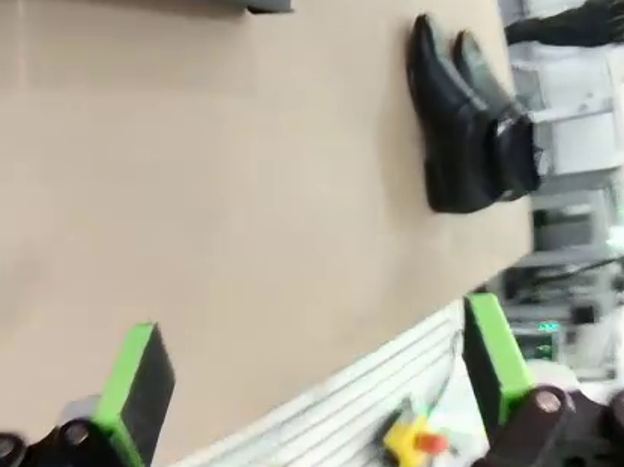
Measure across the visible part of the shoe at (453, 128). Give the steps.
Real span: about 21.3 cm
Endpoints: (441, 53), (468, 213)
Span in pixels = sqrt((468 - 441)^2 + (213 - 53)^2) = 162 px
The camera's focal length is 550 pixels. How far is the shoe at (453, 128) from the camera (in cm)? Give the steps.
Depth = focal length * real span / span in pixels = 550 * 21.3 / 162 = 72.3 cm
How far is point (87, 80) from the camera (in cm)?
37.5
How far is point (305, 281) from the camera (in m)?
0.525
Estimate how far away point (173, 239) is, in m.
0.418
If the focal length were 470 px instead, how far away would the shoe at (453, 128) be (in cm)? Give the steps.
Depth = focal length * real span / span in pixels = 470 * 21.3 / 162 = 61.8 cm
